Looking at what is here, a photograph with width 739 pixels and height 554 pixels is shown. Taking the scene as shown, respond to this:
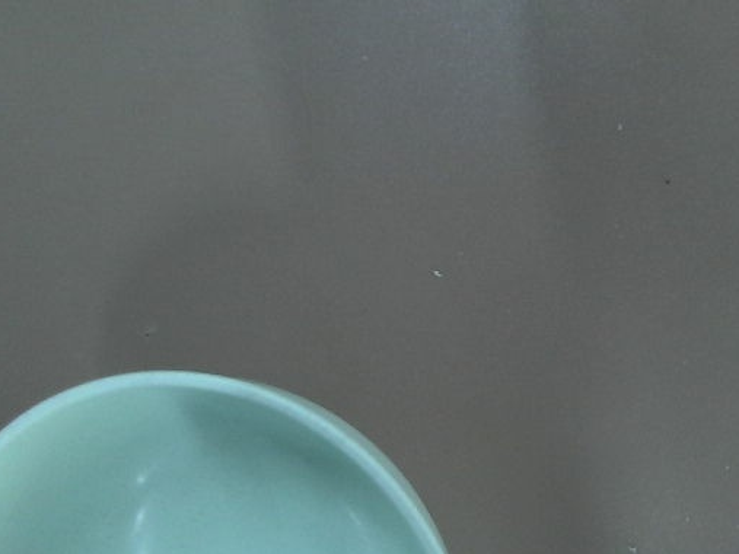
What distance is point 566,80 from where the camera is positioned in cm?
25.8

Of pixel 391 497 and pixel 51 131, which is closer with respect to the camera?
pixel 391 497

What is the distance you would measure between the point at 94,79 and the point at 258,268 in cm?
10.9

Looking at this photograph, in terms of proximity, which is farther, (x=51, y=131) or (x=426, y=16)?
(x=51, y=131)

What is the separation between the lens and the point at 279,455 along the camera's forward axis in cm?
19.8

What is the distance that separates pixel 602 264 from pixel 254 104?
154 millimetres

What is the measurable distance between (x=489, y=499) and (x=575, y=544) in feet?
0.120

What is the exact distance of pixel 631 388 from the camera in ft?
0.819

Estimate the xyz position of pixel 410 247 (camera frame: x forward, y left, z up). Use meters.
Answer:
(0.268, -0.016, 0.012)

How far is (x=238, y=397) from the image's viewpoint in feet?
0.636

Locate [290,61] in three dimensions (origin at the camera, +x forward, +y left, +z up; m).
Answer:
(0.280, 0.032, 0.087)

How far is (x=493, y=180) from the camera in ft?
0.860

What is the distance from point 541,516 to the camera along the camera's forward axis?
0.255 m

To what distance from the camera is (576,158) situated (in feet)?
0.840

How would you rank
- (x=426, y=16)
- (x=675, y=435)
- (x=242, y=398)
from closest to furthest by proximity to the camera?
1. (x=242, y=398)
2. (x=675, y=435)
3. (x=426, y=16)

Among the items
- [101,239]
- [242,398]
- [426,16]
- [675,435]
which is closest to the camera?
[242,398]

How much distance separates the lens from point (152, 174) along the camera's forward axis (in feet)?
0.954

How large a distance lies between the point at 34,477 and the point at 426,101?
7.36 inches

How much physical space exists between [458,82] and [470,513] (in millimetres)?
170

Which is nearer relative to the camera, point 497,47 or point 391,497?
point 391,497

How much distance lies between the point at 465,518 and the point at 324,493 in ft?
0.283

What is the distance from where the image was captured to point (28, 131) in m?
0.303

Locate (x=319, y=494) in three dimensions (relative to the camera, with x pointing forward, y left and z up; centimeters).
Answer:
(19.8, 1.5, -6.5)
